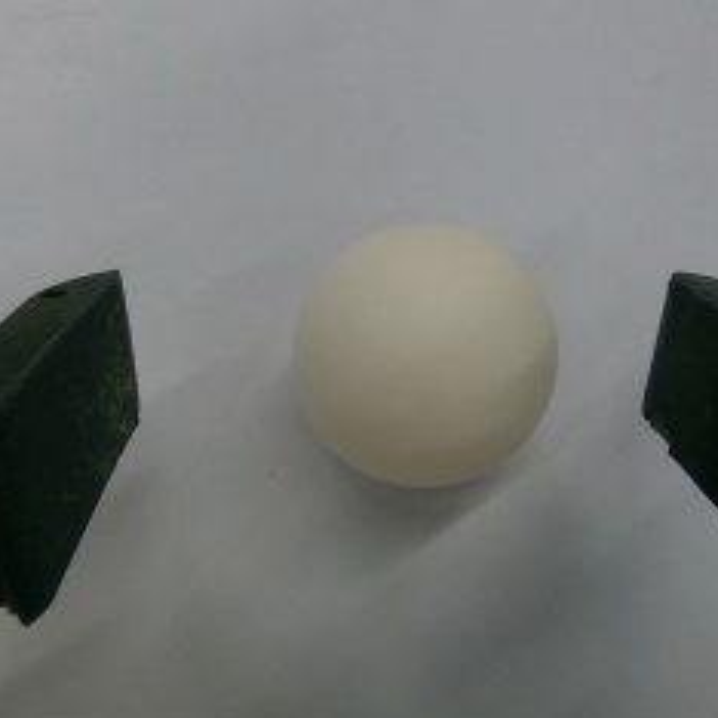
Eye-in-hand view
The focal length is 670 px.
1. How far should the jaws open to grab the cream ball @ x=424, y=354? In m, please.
0.037 m
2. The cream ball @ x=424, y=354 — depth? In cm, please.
8.6 cm
